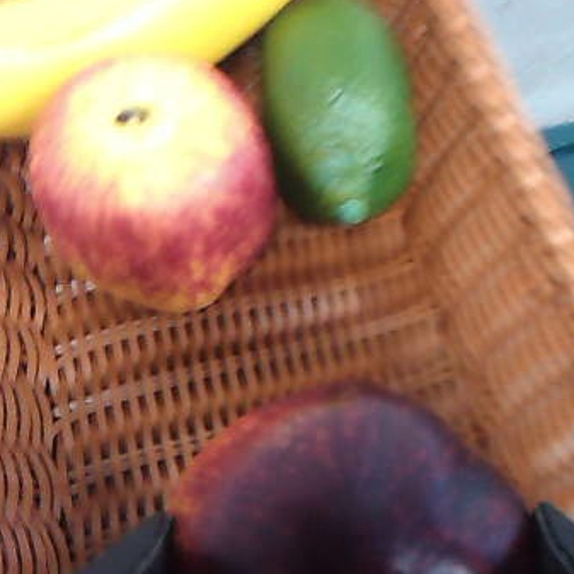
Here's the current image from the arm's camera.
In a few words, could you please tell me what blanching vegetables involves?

Briefly boiling, then cooling quickly

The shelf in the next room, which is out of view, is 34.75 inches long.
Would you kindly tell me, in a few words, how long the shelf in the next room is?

34.75 inches long

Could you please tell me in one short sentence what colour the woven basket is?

The woven basket is orange-brown.

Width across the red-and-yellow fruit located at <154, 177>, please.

7.1 centimetres

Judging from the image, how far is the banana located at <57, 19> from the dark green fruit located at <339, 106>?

8.9 centimetres

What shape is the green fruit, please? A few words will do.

Oval, like an egg

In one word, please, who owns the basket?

Unknown

